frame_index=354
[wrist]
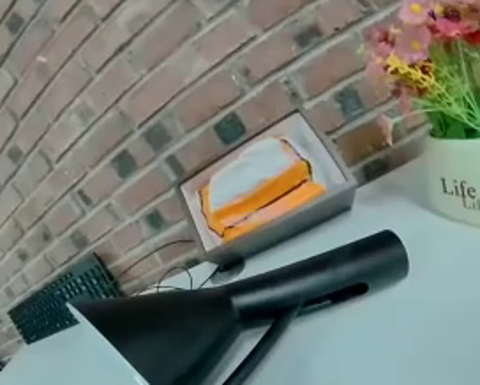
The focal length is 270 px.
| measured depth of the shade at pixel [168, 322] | 17.6 centimetres |
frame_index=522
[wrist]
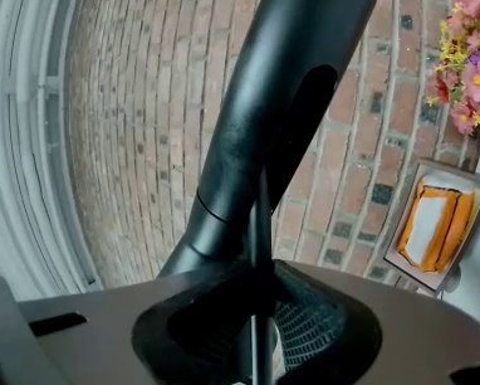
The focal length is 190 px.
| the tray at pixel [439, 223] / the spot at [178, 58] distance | 65.2 centimetres |
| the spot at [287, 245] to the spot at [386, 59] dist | 45.2 centimetres |
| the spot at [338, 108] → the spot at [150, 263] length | 90.0 centimetres |
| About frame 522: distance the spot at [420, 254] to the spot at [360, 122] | 25.0 centimetres |
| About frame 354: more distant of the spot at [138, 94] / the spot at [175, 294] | The spot at [138, 94] |
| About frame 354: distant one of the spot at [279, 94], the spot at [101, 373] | The spot at [279, 94] |
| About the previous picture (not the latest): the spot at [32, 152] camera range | 42.3 centimetres |
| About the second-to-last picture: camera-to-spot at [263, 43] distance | 40.4 centimetres |
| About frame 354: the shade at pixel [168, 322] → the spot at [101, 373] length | 22.6 centimetres |
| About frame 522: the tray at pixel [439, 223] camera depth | 19.2 centimetres |
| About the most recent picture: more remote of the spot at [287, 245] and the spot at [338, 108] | The spot at [287, 245] |
